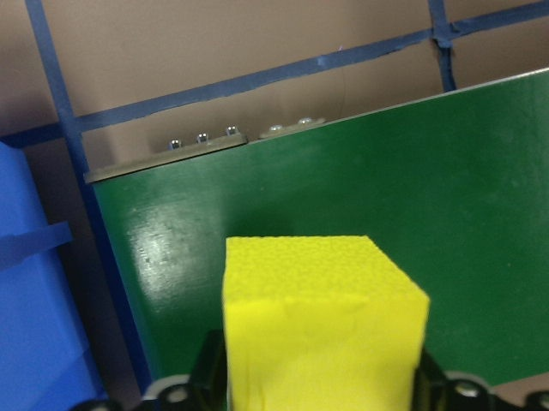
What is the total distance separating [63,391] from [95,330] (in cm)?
5.1

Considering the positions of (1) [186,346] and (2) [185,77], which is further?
(2) [185,77]

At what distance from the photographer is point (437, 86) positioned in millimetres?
254

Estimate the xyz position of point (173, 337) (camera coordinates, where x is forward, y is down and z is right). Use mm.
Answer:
(196, 65, -51)

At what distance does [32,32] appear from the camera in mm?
246

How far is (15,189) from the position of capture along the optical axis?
23.0 centimetres

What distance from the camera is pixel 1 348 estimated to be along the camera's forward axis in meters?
0.184

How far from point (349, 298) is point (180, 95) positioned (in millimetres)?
184

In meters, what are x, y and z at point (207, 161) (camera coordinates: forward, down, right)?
(0.185, -0.021, -0.033)

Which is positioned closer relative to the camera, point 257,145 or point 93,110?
point 257,145

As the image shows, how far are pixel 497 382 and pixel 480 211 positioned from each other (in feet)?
0.288

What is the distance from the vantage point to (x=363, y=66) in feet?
0.824

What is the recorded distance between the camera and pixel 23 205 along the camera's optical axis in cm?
23.3

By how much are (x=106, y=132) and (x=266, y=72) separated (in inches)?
4.30

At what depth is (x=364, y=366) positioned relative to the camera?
0.416 ft

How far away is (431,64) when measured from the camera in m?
0.252

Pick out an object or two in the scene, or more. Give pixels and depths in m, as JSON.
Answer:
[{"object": "yellow block", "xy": [322, 316], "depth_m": 0.122}]

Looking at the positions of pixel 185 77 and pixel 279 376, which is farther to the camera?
pixel 185 77
